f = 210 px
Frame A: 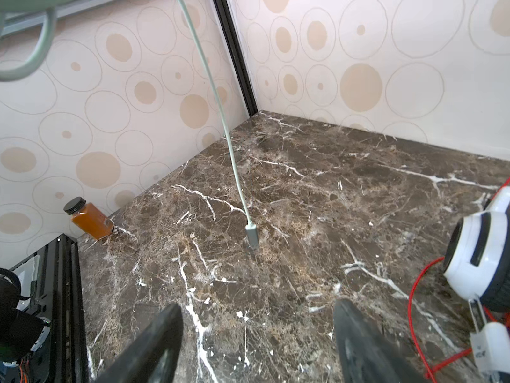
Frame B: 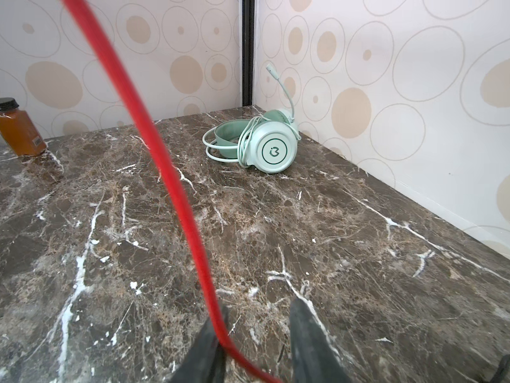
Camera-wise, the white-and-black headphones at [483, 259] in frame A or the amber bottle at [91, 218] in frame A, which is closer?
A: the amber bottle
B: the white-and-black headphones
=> B
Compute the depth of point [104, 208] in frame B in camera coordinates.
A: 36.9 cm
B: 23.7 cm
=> A
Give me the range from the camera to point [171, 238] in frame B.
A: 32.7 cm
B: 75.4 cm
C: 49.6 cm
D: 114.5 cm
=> A
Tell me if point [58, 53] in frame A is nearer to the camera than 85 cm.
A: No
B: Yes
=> B
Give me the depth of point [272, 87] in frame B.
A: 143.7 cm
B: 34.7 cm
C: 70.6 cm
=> C
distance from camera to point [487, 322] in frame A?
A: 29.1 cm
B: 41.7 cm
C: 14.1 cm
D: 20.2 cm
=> D
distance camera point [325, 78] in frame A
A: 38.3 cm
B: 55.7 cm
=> B
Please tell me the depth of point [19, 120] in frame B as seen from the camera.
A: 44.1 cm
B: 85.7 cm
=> A
